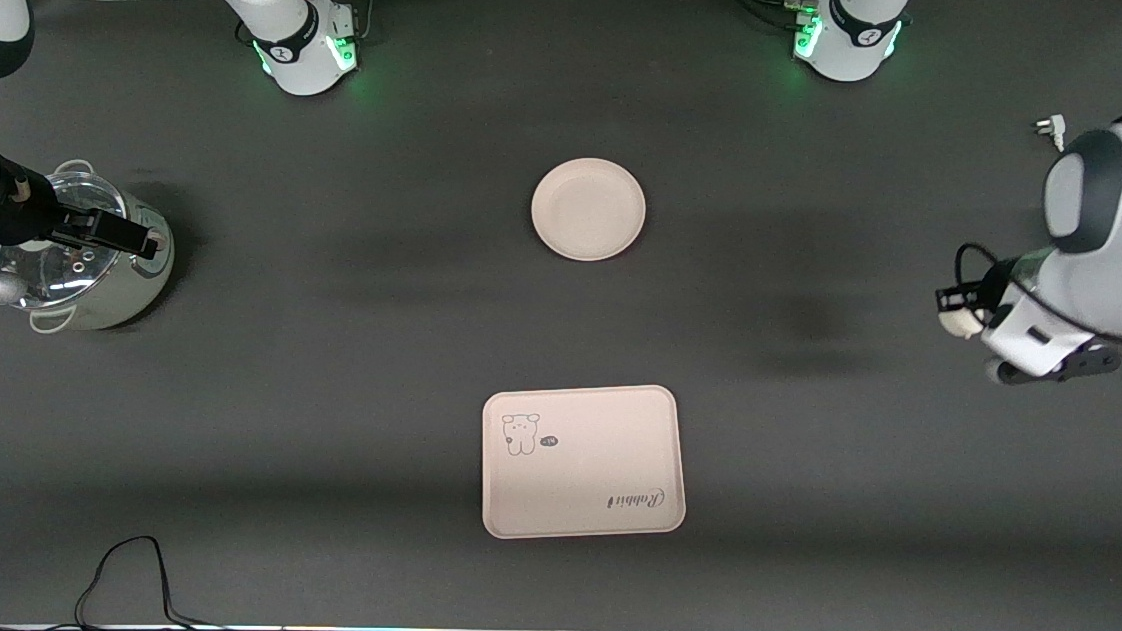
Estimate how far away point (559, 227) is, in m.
1.143
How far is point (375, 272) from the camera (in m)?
1.132
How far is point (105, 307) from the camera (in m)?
1.051
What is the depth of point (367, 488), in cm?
100.5
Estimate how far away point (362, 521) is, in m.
0.990
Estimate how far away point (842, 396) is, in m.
1.018
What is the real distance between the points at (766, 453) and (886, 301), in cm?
32.7
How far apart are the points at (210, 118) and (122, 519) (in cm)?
72.7
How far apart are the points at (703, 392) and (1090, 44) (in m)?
1.012
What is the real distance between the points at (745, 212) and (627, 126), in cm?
26.8
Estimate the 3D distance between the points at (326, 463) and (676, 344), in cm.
58.6
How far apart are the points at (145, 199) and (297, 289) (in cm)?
35.9
